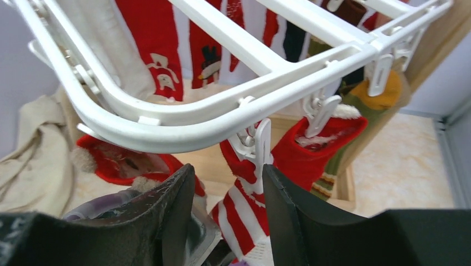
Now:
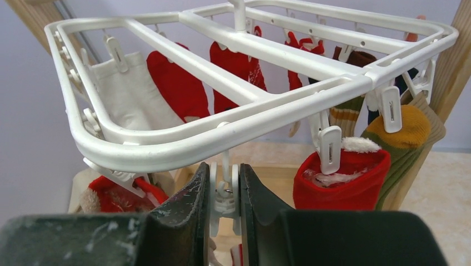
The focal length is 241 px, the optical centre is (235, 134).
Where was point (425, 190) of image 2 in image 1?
[375, 146]
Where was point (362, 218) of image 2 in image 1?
on the gripper
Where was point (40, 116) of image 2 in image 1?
out of view
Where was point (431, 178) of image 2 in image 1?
[382, 135]
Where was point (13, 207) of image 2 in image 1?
out of view
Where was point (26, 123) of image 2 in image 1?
out of view
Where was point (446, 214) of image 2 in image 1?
[386, 166]
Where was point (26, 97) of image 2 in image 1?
out of view
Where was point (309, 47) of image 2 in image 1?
out of view
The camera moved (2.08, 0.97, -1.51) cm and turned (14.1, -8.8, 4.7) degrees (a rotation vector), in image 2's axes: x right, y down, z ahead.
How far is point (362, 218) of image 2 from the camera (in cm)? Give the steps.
Match in image 1: it moves with the camera, so can't triangulate
Depth ≈ 3.4 cm
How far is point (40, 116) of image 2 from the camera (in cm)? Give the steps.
Match in image 1: out of view, so can't triangulate
Depth ≈ 66.7 cm
